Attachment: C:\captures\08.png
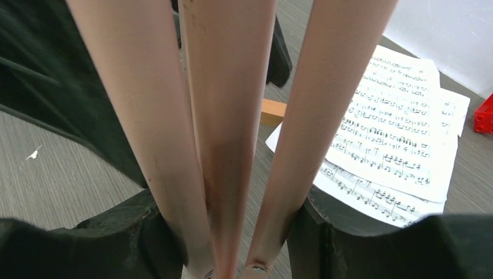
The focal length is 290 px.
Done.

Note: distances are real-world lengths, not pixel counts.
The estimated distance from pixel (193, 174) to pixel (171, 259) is 41 millimetres.
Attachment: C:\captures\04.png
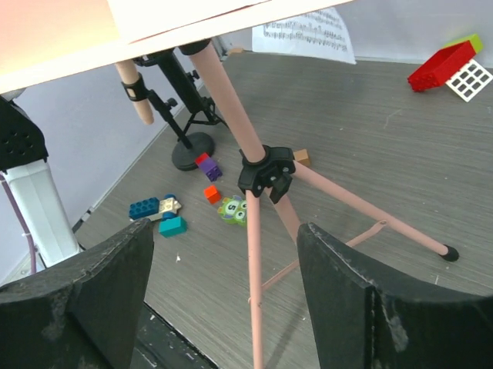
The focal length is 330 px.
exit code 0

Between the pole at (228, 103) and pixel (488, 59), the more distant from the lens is pixel (488, 59).
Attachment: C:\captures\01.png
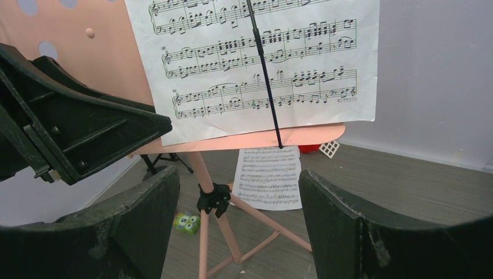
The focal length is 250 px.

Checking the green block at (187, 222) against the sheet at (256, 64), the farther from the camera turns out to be the green block.
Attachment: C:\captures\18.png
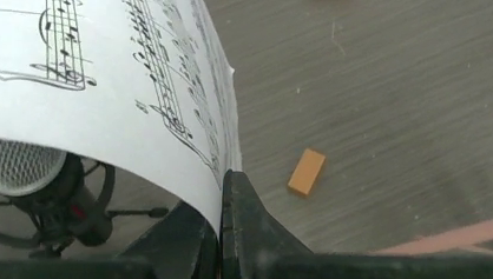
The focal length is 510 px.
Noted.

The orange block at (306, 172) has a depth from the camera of 582 millimetres.
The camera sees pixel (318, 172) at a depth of 581 millimetres.
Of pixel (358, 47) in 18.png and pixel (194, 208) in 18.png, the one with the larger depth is pixel (358, 47) in 18.png.
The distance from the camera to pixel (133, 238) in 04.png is 119 millimetres.
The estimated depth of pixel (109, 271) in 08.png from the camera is 54 millimetres.
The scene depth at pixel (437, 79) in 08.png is 483 millimetres.
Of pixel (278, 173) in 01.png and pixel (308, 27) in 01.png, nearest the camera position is pixel (308, 27) in 01.png.
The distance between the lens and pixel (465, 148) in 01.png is 680 millimetres.
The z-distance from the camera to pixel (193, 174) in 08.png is 78 millimetres.
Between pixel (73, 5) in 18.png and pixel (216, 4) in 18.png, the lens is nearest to pixel (73, 5) in 18.png.
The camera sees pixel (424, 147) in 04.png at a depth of 594 millimetres.
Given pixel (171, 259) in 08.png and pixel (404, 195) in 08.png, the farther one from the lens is pixel (404, 195) in 08.png.
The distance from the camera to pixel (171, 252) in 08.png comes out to 100 millimetres.
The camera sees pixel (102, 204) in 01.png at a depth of 90 millimetres.
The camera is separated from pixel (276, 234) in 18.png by 94 millimetres.
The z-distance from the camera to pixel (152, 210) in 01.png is 105 millimetres.
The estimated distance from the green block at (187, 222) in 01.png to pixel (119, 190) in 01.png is 328 millimetres.
